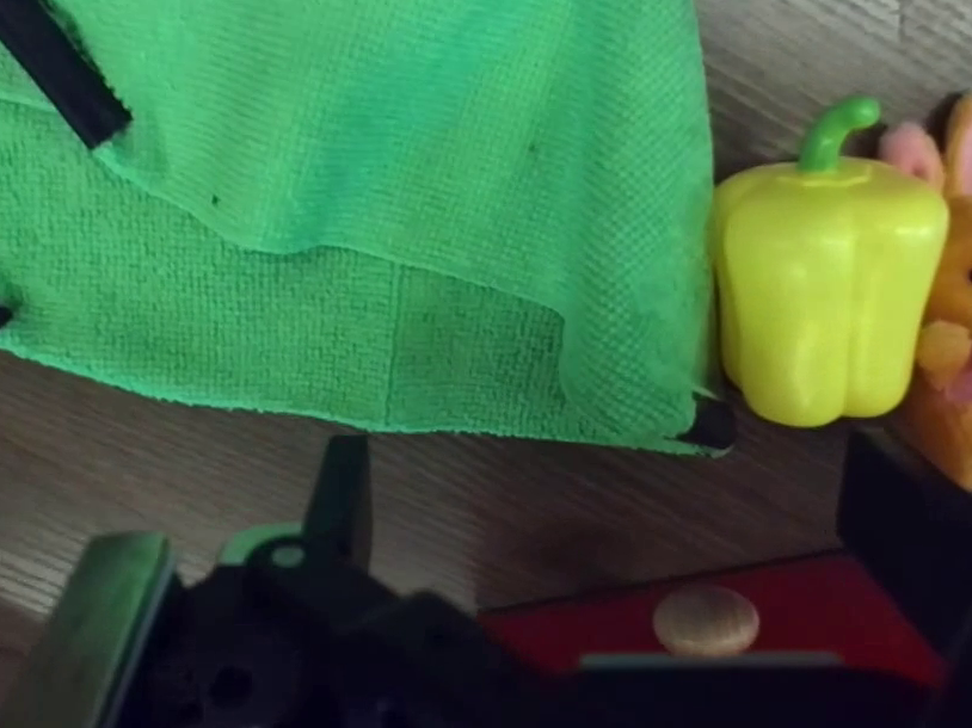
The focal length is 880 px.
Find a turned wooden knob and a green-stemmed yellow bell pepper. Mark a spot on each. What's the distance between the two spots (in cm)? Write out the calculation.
Turned wooden knob: at (699, 634), depth ≈ 17.8 cm
Green-stemmed yellow bell pepper: at (826, 222), depth ≈ 17.3 cm
Gap in the image plane ≈ 8.6 cm
Depth gap = 17.8 − 17.3 = 0.5 cm
Total distance = √(gap in the image plane² + depth gap²) = √(8.6² + 0.5²) = 8.6 cm
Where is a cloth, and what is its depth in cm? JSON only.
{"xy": [375, 240], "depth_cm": 21.6}
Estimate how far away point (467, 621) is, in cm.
9.4
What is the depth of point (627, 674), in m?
0.094
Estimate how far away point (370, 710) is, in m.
0.094
